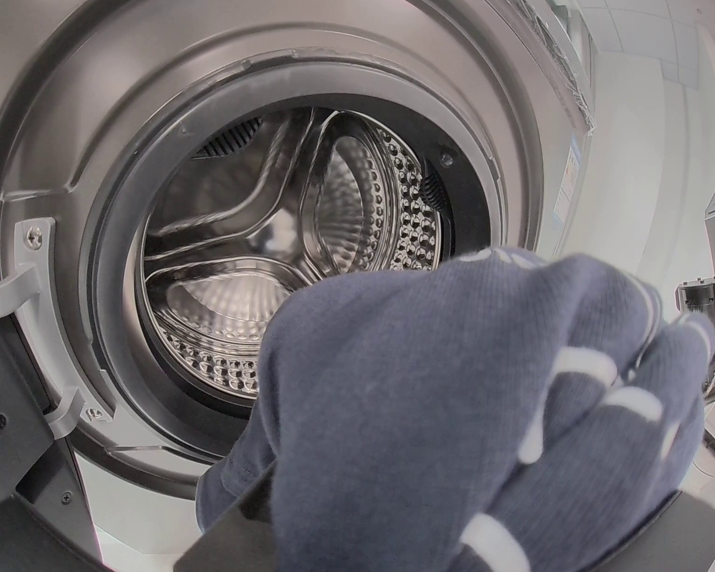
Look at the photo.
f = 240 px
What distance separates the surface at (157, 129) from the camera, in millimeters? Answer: Depth: 69 millimeters.
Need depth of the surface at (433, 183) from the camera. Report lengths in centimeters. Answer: Its depth is about 20.0 centimeters.
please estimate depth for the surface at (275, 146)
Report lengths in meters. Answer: Depth: 0.339 meters.
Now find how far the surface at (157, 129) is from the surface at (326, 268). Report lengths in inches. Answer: They're about 15.2 inches apart.
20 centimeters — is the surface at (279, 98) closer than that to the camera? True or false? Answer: true
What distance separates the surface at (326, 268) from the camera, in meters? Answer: Maybe 0.454 meters.
